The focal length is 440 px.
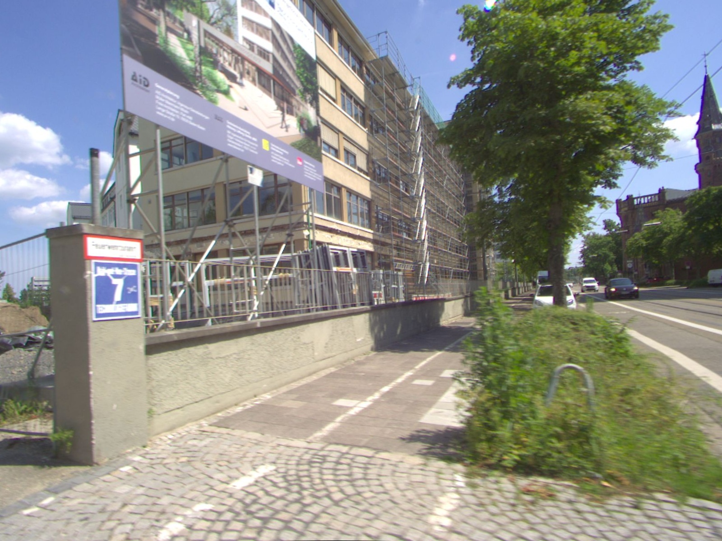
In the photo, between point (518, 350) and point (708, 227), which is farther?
point (708, 227)

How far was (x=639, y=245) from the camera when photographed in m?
73.0

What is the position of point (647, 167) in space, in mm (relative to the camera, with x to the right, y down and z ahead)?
(13064, -4545, 21259)

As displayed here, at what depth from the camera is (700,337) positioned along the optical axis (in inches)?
438

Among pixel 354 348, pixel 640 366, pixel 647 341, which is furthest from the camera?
pixel 647 341

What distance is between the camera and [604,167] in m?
12.7

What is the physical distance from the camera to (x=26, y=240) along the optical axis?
407 centimetres

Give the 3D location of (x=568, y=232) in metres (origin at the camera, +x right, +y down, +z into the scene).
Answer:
(5.77, -1.02, 12.81)

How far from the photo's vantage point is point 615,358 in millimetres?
6553

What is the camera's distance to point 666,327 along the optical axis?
14263 mm

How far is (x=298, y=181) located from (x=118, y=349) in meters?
5.28

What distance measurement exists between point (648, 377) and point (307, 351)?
498 cm

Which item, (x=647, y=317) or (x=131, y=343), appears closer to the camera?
(x=131, y=343)

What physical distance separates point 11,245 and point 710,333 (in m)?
14.6

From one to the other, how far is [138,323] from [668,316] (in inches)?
777

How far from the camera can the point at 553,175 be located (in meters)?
11.9

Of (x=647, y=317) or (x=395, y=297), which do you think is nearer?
(x=395, y=297)

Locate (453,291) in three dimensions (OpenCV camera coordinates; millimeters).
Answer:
(3957, 888, 19454)

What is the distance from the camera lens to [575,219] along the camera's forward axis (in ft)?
44.9

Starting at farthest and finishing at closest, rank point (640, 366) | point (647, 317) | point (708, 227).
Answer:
point (708, 227) → point (647, 317) → point (640, 366)

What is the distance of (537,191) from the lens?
12550 millimetres

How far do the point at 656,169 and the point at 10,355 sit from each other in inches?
1080

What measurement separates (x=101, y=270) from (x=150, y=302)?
0.84 meters
